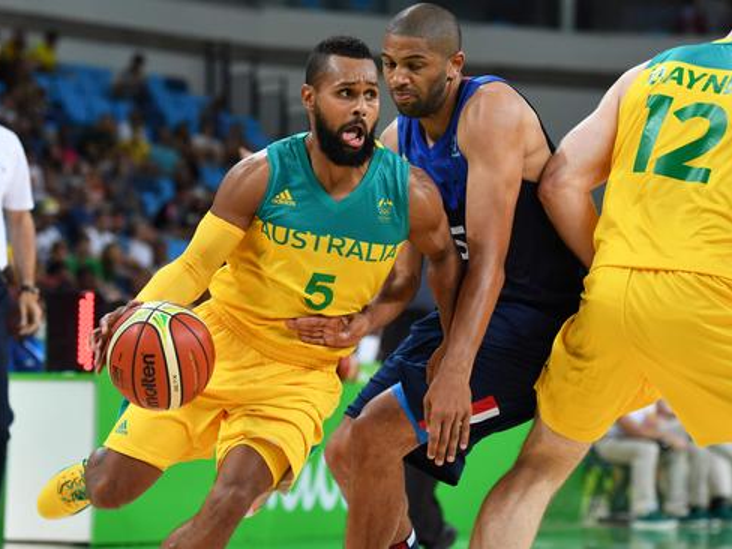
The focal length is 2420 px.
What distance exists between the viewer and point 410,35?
7.88 meters

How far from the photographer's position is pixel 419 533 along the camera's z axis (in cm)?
1286

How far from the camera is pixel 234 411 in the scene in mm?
8372

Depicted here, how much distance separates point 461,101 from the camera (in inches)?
319

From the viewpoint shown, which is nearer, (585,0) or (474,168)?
(474,168)

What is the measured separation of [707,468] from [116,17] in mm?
16259

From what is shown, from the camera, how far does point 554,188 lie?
7.87m

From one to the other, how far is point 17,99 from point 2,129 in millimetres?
15423

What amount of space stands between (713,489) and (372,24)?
16.9m

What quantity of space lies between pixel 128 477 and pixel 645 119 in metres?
2.24

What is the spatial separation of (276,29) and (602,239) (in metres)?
27.7

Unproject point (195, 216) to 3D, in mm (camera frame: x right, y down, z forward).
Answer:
(-1671, -567, 23769)

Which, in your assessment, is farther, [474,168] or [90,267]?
[90,267]

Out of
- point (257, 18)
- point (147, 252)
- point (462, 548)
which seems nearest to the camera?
point (462, 548)

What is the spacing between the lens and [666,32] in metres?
36.0

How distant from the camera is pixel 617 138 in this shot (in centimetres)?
773

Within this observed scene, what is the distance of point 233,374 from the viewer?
8385 mm

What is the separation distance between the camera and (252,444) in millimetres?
8108

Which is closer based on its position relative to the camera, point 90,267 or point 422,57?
point 422,57

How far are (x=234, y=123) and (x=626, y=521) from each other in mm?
14984

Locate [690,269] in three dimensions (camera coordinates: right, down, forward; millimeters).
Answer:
(969, -16, 7230)

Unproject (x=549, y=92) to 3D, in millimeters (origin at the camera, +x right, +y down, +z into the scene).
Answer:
(2759, -2736, 36369)

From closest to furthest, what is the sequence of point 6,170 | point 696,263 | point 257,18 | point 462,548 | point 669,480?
point 696,263, point 6,170, point 462,548, point 669,480, point 257,18
